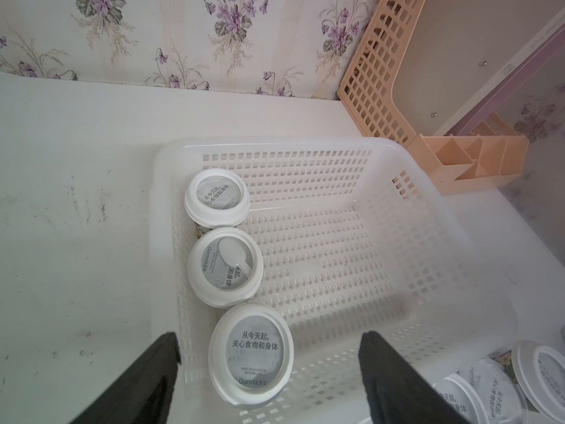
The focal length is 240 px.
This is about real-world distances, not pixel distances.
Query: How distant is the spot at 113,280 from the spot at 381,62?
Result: 57.2 cm
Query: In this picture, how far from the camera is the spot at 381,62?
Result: 48.4 cm
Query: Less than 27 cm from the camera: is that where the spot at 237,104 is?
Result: no
